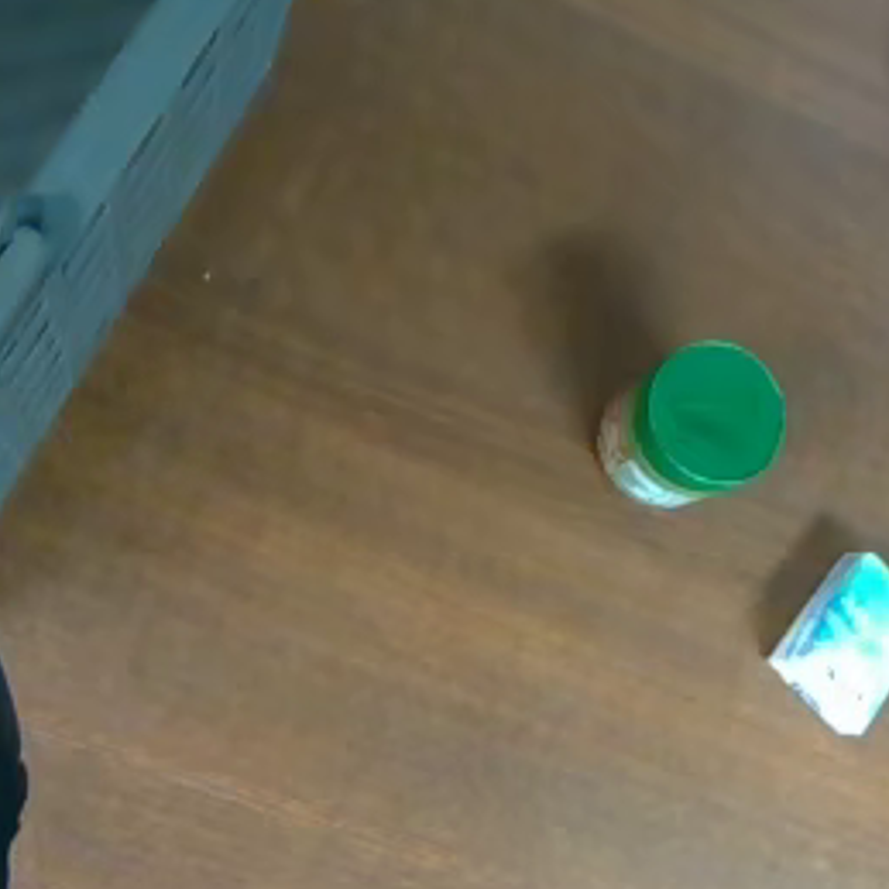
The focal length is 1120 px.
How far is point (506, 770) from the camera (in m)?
0.511
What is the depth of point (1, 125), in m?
0.529
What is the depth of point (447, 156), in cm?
59.8
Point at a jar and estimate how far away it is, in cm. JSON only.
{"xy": [691, 427], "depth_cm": 49.9}
